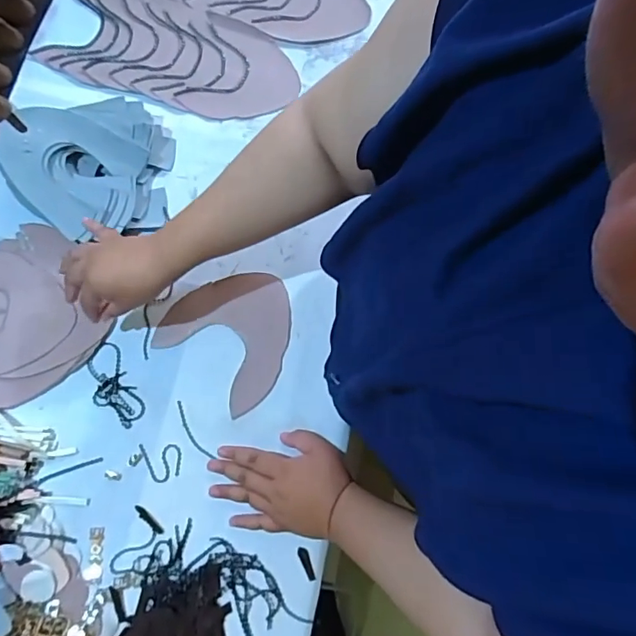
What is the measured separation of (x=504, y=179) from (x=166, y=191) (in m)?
0.548

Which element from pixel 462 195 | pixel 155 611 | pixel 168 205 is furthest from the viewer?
pixel 168 205

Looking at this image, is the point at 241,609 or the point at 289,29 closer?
the point at 241,609

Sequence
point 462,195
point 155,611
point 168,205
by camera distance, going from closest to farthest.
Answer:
point 462,195 < point 155,611 < point 168,205

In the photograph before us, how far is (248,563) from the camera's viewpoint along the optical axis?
1.985ft

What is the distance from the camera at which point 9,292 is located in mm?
640

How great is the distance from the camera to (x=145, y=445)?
0.623 metres

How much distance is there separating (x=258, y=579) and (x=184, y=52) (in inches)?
28.37

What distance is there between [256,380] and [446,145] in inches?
17.78

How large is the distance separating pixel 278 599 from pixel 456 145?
55.2 cm

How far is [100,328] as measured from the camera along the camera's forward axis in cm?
63.2

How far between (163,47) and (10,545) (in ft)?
2.262

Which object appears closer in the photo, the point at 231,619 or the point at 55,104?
the point at 231,619

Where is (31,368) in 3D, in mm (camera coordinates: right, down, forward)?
(-367, 61, 626)

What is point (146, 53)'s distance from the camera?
0.689 metres

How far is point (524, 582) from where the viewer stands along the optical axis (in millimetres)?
274

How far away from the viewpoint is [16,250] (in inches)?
25.29

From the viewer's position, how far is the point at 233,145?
0.683m

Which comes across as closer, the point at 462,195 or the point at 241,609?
the point at 462,195

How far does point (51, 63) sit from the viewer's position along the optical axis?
0.686m

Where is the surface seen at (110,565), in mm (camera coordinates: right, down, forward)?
(-242, 282, 601)

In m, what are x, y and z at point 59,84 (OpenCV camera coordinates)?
(-0.389, -0.352, 0.681)

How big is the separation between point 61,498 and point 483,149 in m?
0.616
